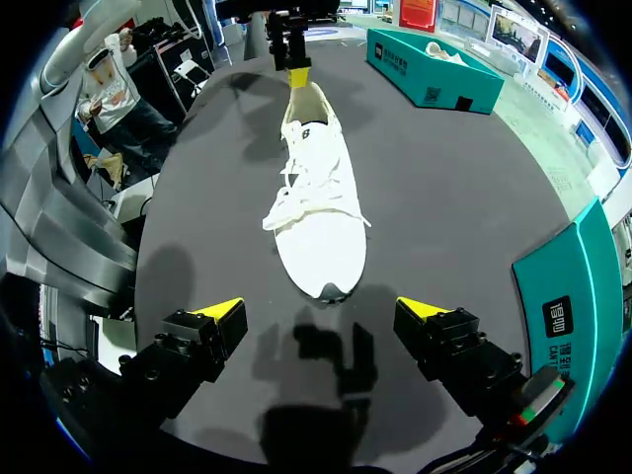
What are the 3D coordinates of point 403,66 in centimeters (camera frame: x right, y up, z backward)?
(21.1, 40.7, -38.3)

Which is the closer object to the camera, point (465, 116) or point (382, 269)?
point (382, 269)

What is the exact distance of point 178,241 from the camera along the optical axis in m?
0.279

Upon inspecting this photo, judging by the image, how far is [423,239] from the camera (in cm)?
25.6

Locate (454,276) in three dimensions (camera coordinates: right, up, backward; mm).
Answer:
(177, -64, -228)

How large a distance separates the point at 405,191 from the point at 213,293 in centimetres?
30.8

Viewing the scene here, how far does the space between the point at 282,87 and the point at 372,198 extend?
0.435 m

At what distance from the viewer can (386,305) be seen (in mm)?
222

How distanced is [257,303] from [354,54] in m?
0.896

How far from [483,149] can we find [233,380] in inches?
23.87

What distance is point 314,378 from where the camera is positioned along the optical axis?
0.618 feet

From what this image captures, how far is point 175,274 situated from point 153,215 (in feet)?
0.489

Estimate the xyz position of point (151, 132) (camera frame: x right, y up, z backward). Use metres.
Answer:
(-1.131, 0.633, -0.954)

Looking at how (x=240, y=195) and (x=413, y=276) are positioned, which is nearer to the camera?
(x=413, y=276)

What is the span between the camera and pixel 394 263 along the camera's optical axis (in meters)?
0.245

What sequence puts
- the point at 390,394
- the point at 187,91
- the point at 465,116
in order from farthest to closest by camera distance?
1. the point at 187,91
2. the point at 465,116
3. the point at 390,394

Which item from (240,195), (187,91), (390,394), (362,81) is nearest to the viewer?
(390,394)

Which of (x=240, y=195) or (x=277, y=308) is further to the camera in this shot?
(x=240, y=195)

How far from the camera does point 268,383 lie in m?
0.186

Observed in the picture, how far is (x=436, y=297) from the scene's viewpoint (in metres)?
0.219

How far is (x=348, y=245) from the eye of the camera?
20.1 centimetres

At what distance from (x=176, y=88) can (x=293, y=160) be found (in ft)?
7.085

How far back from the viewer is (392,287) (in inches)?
9.11
